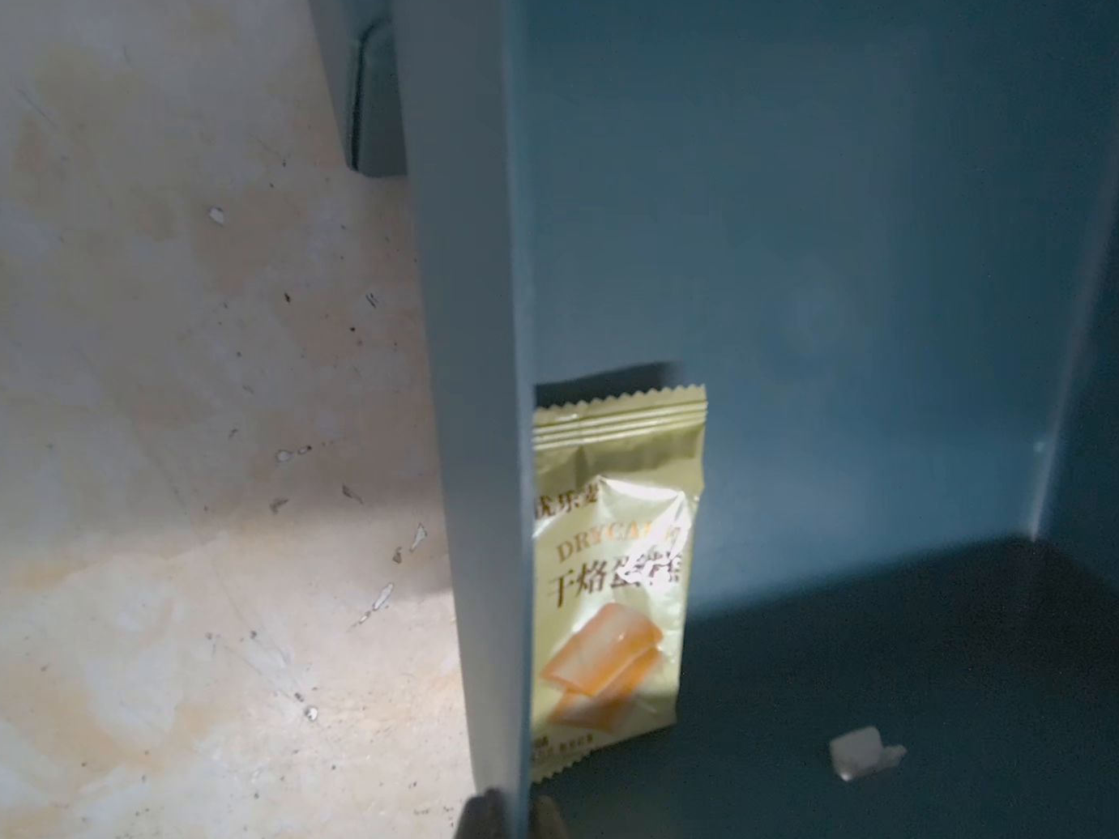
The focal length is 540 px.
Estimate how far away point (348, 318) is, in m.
0.17
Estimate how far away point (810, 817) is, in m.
0.11
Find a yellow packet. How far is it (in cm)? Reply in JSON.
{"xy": [618, 450], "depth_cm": 9.9}
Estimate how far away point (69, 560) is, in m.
0.15
